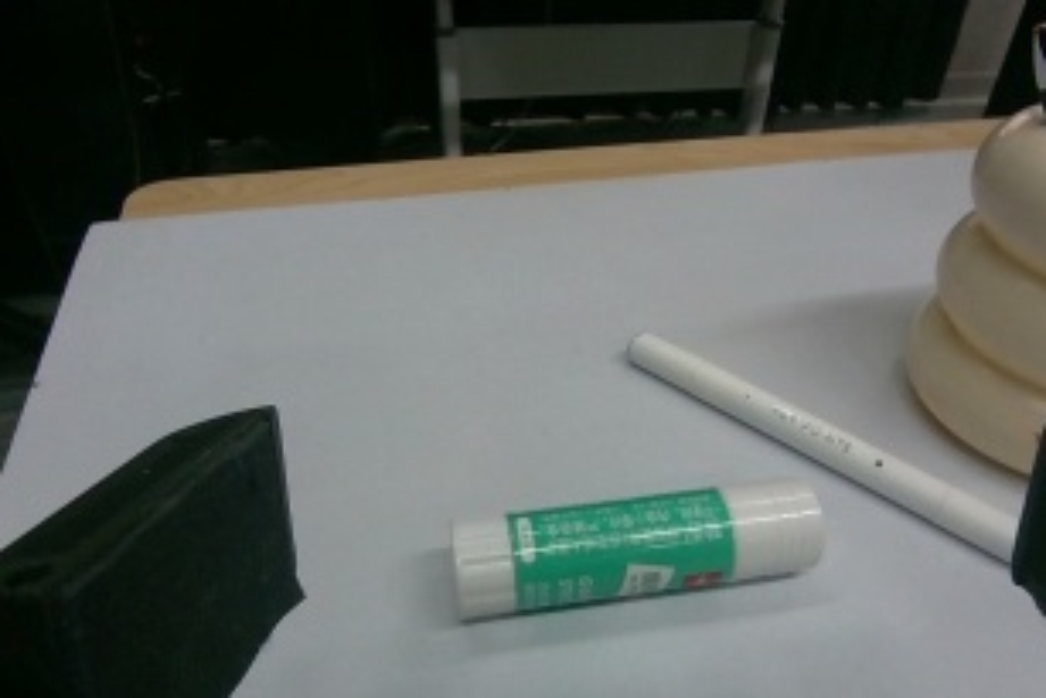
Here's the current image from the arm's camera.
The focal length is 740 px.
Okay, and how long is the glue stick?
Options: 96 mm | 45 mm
96 mm
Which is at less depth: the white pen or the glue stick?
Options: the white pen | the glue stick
the glue stick
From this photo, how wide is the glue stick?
25 mm
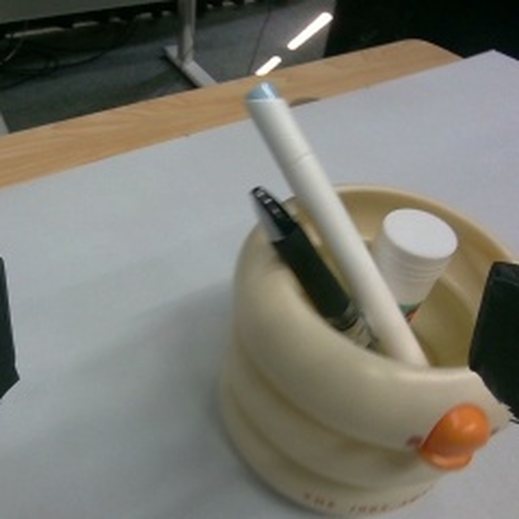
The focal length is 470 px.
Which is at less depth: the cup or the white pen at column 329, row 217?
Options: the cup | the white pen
the cup
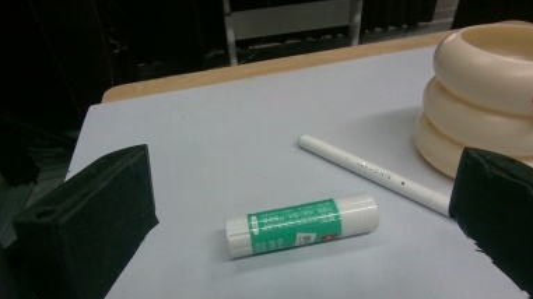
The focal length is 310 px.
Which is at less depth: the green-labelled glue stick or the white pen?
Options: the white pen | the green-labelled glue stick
the green-labelled glue stick
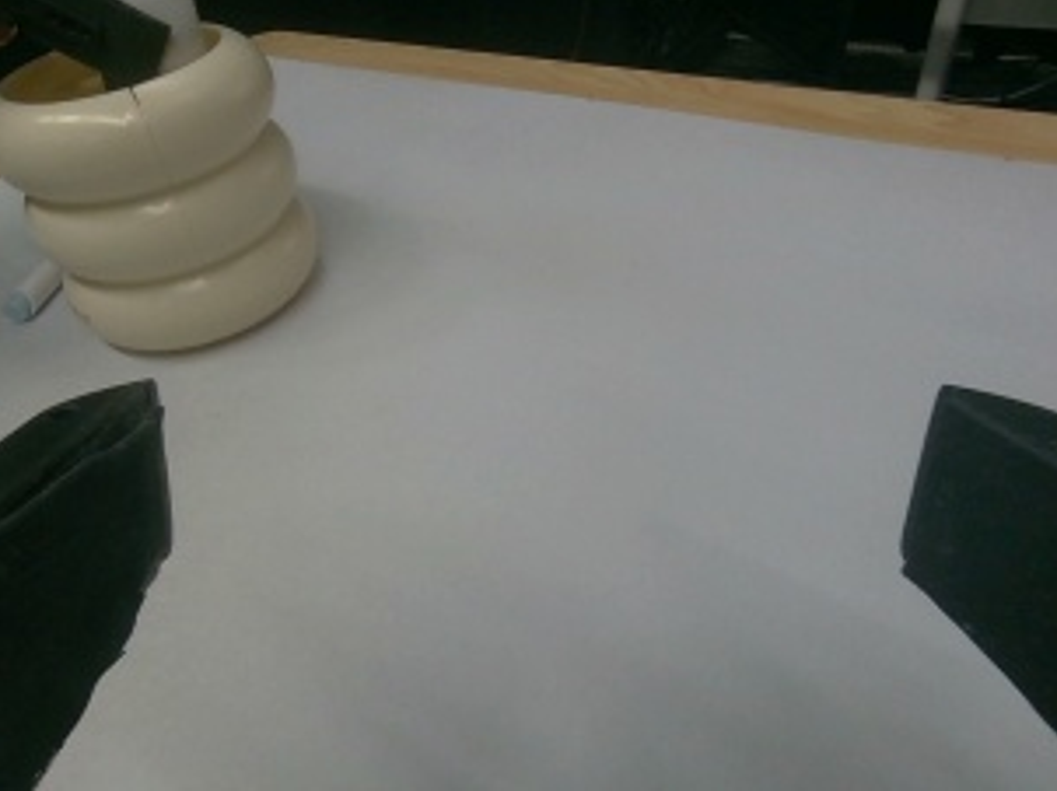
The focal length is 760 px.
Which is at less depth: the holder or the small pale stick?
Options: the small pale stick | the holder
the holder
